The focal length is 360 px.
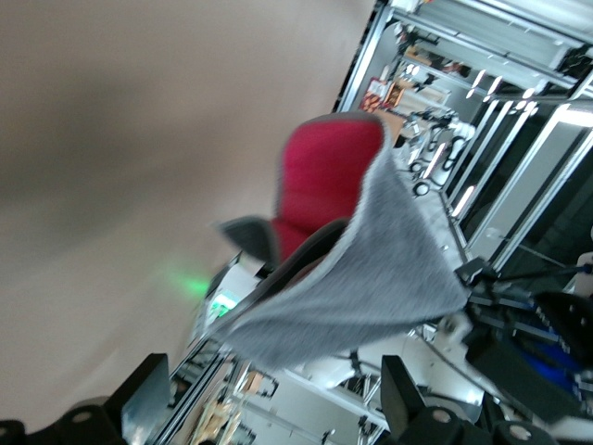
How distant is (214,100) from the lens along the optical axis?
0.493m

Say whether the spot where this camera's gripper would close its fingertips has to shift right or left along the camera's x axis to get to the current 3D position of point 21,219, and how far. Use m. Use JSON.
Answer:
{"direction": "left", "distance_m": 0.210}

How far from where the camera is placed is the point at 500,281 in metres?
0.364

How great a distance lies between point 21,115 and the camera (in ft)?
0.800

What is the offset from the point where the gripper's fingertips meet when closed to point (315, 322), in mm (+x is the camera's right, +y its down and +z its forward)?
(19, -9, 36)

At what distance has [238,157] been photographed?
0.682 m

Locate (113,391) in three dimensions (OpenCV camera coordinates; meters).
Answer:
(-0.314, 0.279, 0.602)

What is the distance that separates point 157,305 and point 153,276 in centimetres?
9.6

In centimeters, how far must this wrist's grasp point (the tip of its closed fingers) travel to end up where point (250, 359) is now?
4.1

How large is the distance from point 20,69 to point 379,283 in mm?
264

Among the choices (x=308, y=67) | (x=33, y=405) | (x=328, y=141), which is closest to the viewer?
(x=328, y=141)

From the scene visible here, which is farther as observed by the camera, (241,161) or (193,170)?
(241,161)

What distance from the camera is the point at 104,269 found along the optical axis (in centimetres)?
42.1

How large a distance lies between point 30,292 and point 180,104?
248mm

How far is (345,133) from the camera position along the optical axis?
0.251 m

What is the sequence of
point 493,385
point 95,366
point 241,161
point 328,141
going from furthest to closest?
1. point 241,161
2. point 95,366
3. point 493,385
4. point 328,141

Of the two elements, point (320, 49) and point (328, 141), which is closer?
point (328, 141)

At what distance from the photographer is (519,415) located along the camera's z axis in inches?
12.86

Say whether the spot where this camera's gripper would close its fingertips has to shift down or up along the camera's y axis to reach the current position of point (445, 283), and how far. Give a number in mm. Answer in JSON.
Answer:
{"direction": "up", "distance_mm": 26}

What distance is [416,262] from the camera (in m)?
0.219

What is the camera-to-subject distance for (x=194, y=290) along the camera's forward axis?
2.583ft

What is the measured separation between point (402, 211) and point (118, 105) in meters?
0.272

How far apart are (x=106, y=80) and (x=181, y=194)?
0.238m

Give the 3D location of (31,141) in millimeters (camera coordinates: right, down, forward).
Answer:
(-195, -62, 260)

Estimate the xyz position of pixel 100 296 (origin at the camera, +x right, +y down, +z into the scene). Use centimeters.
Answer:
(-24.5, 8.6, 44.0)

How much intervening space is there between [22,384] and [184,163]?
0.308m
